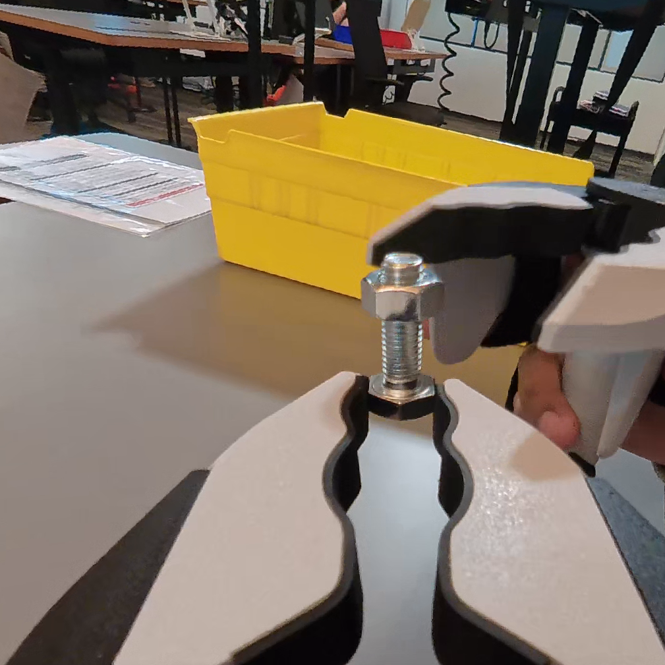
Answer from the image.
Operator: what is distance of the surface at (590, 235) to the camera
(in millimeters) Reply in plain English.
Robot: From the viewpoint of this photo, the surface at (590, 235) is 178 mm away.
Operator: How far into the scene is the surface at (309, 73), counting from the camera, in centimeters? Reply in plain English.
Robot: From the lens, the surface at (309, 73) is about 144.6 cm away.
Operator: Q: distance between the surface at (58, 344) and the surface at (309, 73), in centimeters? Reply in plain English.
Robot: The distance from the surface at (58, 344) to the surface at (309, 73) is 127.4 cm.
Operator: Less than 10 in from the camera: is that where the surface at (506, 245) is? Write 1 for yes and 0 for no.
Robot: 1
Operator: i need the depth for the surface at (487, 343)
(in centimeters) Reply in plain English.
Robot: Relative to the camera, the surface at (487, 343) sits at a depth of 19.4 cm.
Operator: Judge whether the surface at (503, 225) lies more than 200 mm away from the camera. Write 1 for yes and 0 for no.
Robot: 0
